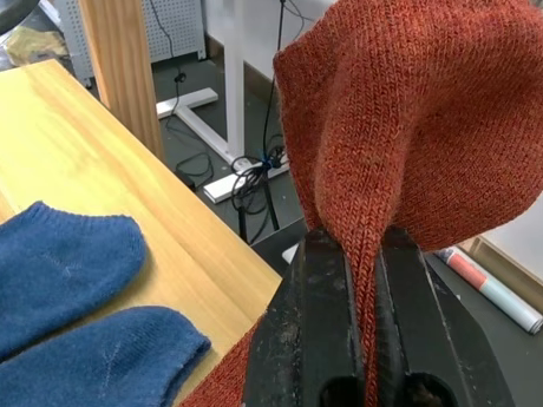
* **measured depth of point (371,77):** 0.084 meters
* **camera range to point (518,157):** 0.097 meters
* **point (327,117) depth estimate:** 0.092 meters
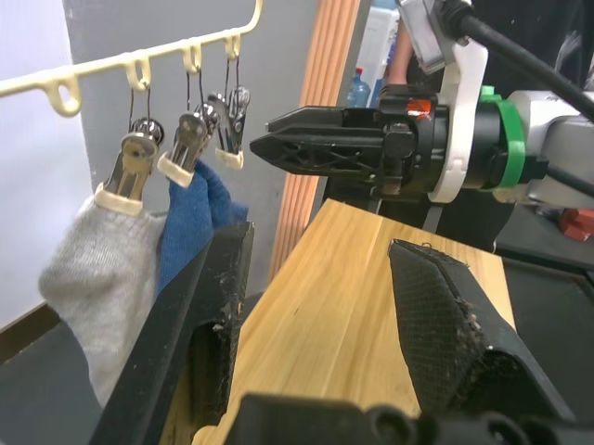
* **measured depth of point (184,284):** 0.071 meters
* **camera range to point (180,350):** 0.058 meters
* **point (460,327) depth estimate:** 0.066 meters
